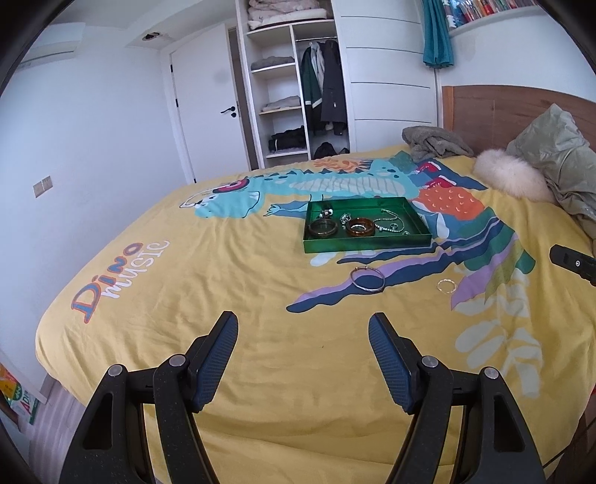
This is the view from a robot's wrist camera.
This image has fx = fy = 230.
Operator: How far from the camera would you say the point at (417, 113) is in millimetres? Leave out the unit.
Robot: 1359
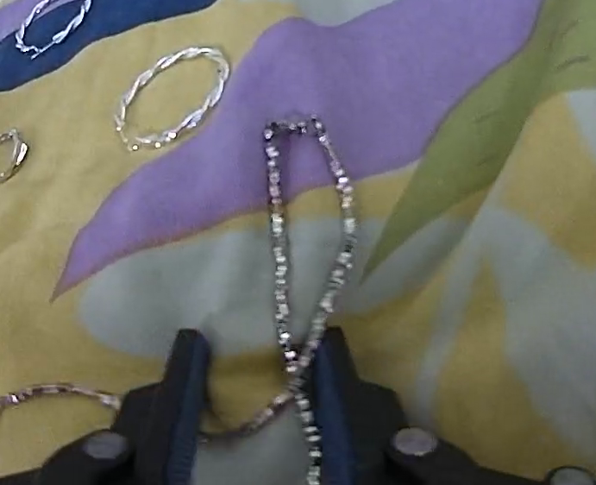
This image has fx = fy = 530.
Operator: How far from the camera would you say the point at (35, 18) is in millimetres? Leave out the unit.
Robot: 197
